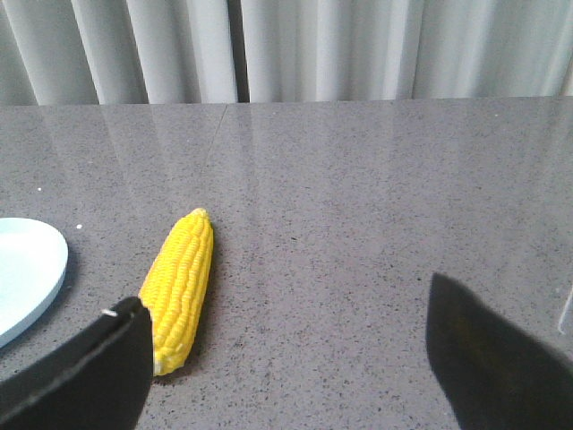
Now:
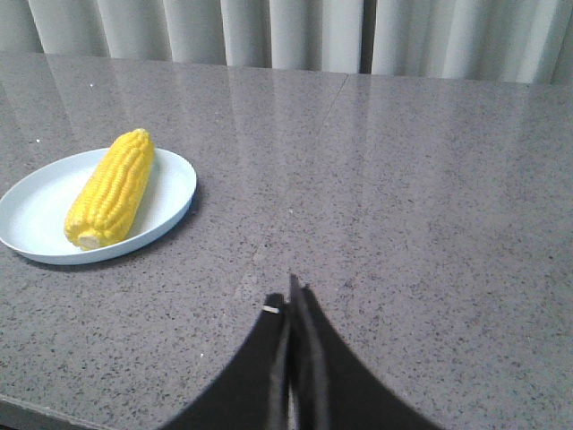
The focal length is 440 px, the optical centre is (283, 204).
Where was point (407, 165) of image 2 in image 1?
[289, 199]
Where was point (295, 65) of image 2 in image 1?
[172, 99]
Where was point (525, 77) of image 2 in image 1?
[389, 94]
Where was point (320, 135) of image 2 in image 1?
[202, 176]
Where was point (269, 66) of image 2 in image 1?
[145, 102]
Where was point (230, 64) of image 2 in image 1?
[102, 103]
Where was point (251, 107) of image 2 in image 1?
[128, 152]
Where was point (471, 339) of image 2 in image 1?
[355, 380]
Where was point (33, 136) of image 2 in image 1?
out of view
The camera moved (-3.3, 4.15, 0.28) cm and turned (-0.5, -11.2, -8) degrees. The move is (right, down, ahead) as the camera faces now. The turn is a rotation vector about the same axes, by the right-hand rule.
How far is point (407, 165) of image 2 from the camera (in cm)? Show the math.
Match in image 1: (289, 199)
Lens distortion: small
Without the rotation = (289, 199) rotated by (0.5, 11.2, 8) degrees = (377, 202)
Shift in y = 202 - 165 = 37 px
Pixels from centre = 202 - 204 = -2 px
Depth = (focal length * move down - pixels from centre * move ahead) / shift = (440 * 4.15 - (-2) * 0.28) / 37 = (1826 - (-0.56)) / 37 = 1826.56 / 37 = 49.4 cm
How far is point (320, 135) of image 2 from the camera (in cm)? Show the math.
Match in image 1: (202, 176)
Lens distortion: small
Without the rotation = (202, 176) rotated by (0.5, 11.2, 8) degrees = (293, 168)
Shift in y = 168 - 135 = 33 px
Pixels from centre = 168 - 204 = -36 px
Depth = (focal length * move down - pixels from centre * move ahead) / shift = (440 * 4.15 - (-36) * 0.28) / 33 = (1826 - (-10.08)) / 33 = 1836.08 / 33 = 55.6 cm
